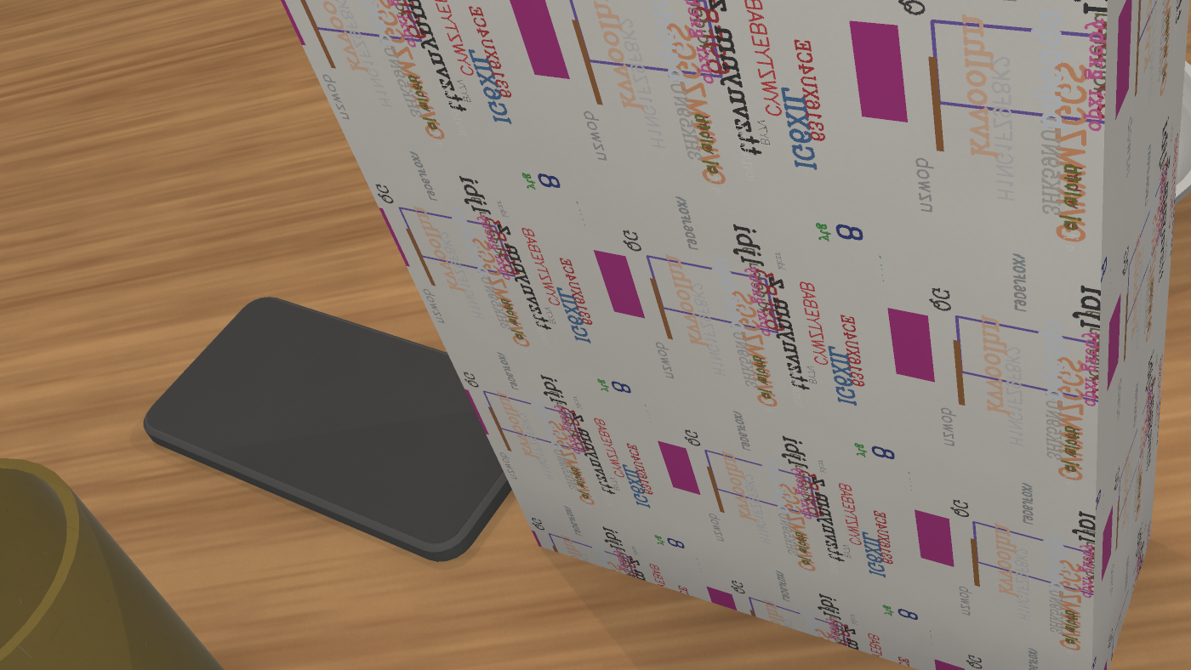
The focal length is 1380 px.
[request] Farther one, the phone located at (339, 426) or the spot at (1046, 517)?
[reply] The phone located at (339, 426)
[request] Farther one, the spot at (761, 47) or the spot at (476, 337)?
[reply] The spot at (476, 337)
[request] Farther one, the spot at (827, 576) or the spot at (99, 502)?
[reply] The spot at (99, 502)
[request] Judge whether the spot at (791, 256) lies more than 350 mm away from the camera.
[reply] Nope
